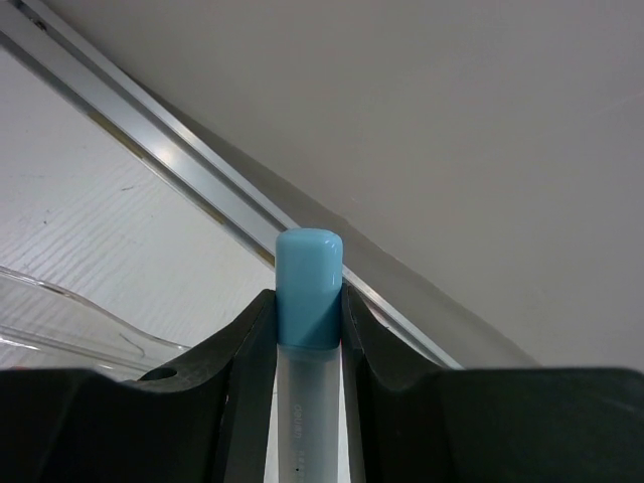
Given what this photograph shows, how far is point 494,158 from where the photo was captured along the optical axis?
0.267 m

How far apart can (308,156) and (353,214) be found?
0.207ft

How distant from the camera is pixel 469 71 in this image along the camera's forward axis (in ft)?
0.771

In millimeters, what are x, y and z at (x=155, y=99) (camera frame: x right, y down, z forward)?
(-133, -115, 312)

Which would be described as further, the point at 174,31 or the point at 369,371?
the point at 174,31

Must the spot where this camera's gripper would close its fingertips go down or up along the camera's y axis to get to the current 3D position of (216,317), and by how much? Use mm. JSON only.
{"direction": "down", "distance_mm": 25}

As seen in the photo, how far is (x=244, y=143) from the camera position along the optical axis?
31.9 cm

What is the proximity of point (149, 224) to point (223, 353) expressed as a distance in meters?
0.177

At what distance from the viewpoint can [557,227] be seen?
287 millimetres

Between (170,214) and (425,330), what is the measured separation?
25.6 cm

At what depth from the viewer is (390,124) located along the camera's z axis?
27.3 centimetres

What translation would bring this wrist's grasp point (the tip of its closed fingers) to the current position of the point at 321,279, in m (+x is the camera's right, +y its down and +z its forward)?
(0.004, -0.007, -0.013)

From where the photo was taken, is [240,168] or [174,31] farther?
[240,168]

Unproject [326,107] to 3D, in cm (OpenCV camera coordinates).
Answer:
(0.2, -9.6, 27.8)

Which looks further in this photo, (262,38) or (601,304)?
(601,304)

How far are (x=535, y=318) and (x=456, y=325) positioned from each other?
0.071 metres

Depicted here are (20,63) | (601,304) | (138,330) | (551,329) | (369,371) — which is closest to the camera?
(369,371)

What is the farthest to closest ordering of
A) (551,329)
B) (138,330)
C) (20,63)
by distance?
(551,329) → (20,63) → (138,330)

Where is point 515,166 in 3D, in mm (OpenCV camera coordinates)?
(129, -52, 265)

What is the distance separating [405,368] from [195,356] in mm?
44

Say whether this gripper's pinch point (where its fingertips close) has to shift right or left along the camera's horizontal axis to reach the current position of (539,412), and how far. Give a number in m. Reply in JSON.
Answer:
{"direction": "right", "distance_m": 0.022}

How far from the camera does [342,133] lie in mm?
289

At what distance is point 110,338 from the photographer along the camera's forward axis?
20.0 centimetres

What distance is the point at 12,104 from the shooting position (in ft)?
0.713

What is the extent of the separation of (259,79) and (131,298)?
0.170m

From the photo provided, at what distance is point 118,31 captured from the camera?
0.285m

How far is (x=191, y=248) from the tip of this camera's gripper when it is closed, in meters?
0.127
